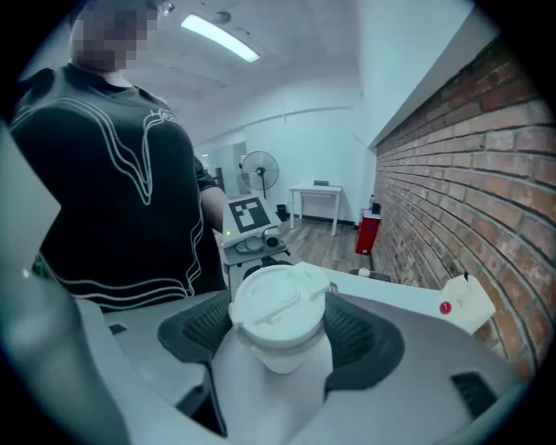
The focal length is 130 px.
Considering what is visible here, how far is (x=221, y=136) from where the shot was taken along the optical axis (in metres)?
2.886

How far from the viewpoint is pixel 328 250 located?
66.88 inches

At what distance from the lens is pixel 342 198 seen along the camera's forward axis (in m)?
2.218

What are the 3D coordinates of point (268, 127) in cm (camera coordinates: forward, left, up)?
(230.4, 17.4, 202.0)

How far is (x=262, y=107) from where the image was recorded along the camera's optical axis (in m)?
2.156

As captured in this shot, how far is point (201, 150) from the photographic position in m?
3.384

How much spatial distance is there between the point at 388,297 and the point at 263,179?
273.3 cm

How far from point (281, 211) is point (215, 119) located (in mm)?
3073

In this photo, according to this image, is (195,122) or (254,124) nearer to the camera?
(254,124)

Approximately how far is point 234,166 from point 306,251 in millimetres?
2786

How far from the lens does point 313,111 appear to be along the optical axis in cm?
183.4

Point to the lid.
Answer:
(279, 312)

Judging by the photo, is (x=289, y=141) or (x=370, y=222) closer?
(x=370, y=222)

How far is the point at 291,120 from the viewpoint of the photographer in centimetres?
206.2

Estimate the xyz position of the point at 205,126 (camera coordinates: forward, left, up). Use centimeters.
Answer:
(294.3, 206.8, 286.1)

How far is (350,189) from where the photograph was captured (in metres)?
2.088

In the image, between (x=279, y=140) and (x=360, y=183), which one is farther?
(x=279, y=140)

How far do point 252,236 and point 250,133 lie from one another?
10.459 ft
